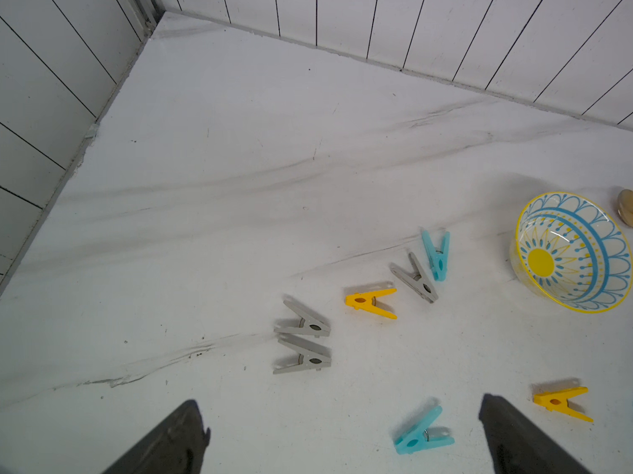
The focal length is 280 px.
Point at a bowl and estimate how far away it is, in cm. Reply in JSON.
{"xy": [570, 250], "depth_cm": 32.7}
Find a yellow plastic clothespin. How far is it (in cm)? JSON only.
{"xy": [550, 399], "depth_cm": 28.6}
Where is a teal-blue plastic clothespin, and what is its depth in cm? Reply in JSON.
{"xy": [415, 441], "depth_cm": 26.4}
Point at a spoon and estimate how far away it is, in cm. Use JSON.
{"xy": [629, 204], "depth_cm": 36.1}
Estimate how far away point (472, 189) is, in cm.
36.0
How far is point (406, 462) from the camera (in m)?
0.263
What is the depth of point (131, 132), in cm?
34.4
